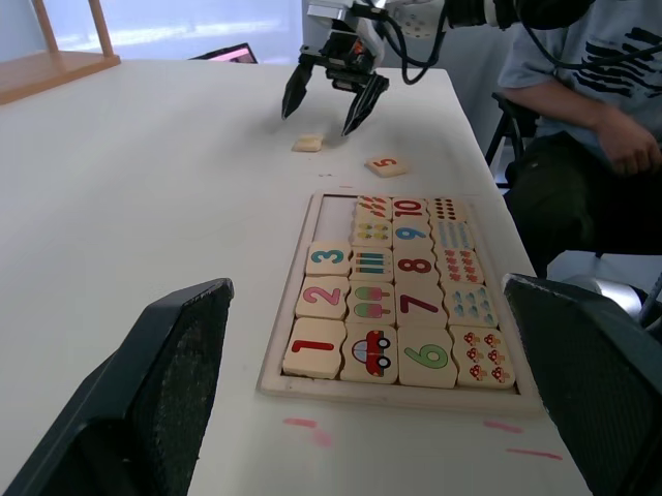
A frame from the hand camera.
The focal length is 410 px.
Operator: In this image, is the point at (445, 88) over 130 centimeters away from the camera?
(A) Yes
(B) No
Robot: B
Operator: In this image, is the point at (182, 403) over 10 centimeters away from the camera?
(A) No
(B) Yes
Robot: A
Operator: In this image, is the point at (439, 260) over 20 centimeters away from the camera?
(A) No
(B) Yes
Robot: B
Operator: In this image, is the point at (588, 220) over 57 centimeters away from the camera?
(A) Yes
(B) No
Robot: A
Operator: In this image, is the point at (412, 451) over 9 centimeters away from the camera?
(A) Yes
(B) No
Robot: A
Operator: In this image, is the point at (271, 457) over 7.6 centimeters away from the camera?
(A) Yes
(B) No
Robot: A
